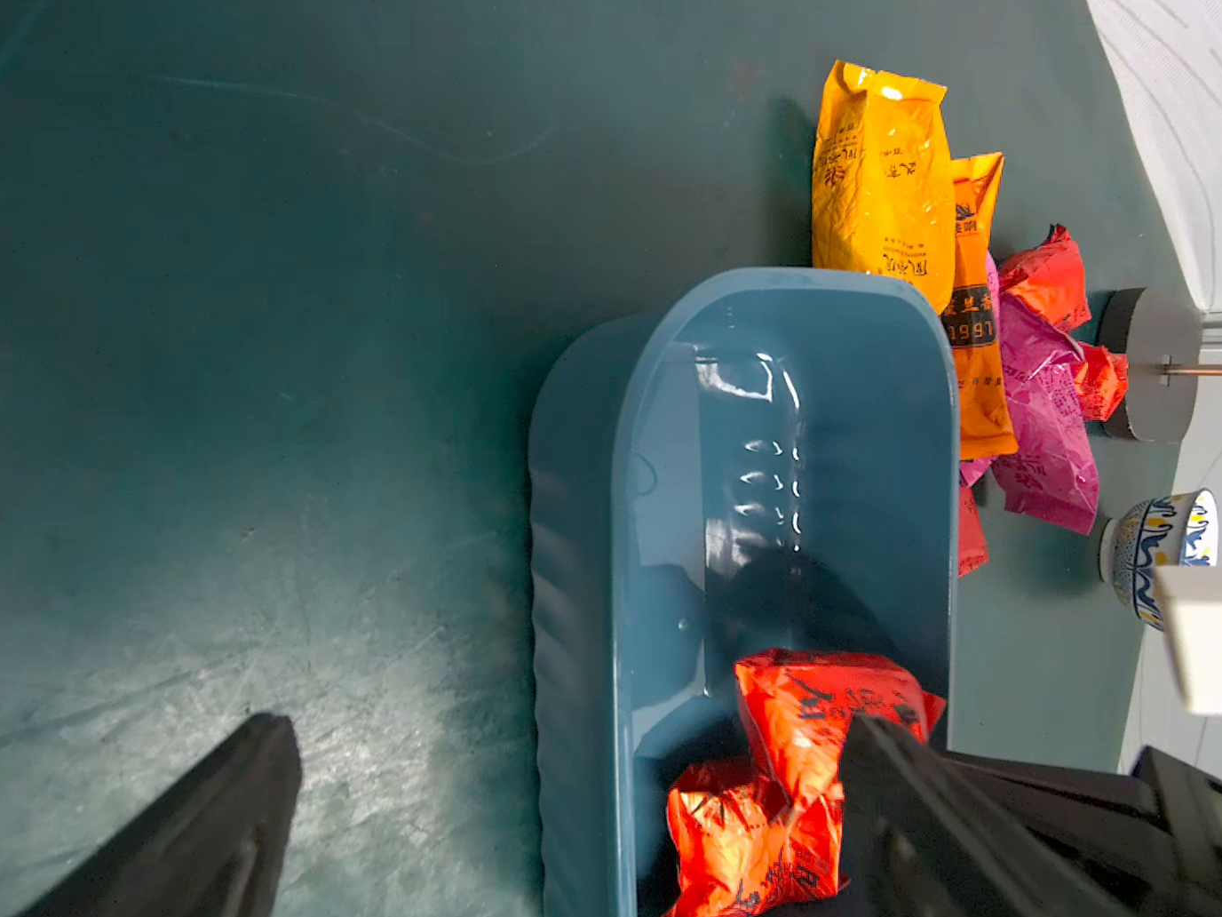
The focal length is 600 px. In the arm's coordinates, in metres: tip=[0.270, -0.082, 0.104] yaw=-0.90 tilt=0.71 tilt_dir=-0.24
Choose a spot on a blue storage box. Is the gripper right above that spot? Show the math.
Blue storage box: at (743, 438)
Going straight down, the gripper lands at: (392, 590)
Error right in the picture ≈ 0.143 m
Error up in the picture ≈ 0.035 m
Picture right, in the arm's axes = (cos(yaw), sin(yaw)) = (cos(-0.90), sin(-0.90)) = (0.622, -0.783)
Picture up, in the arm's axes = (-sin(yaw), cos(yaw)) = (0.783, 0.622)
Move = error right × picture right + error up × picture up = 0.143 × (0.622, -0.783) + 0.035 × (0.783, 0.622) = (0.116, -0.090) m
Goal = tip + move = (0.270, -0.082) + (0.116, -0.090) = (0.386, -0.172) m
Distance to move = √(0.116² + (-0.090)²) = 0.147 m
Lined up (within 0.02 m)? 0.147 ≥ 0.02, so no
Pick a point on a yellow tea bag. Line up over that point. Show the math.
Yellow tea bag: at (879, 160)
Going straight down, the gripper lands at: (392, 590)
Error right in the picture ≈ 0.185 m
Error up in the picture ≈ 0.139 m
Picture right, in the arm's axes = (cos(yaw), sin(yaw)) = (cos(-0.90), sin(-0.90)) = (0.622, -0.783)
Picture up, in the arm's axes = (-sin(yaw), cos(yaw)) = (0.783, 0.622)
Move = error right × picture right + error up × picture up = 0.185 × (0.622, -0.783) + 0.139 × (0.783, 0.622) = (0.224, -0.058) m
Goal = tip + move = (0.270, -0.082) + (0.224, -0.058) = (0.494, -0.140) m
Distance to move = √(0.224² + (-0.058)²) = 0.231 m
Already lined up (within 0.02 m)? 0.231 ≥ 0.02, so no
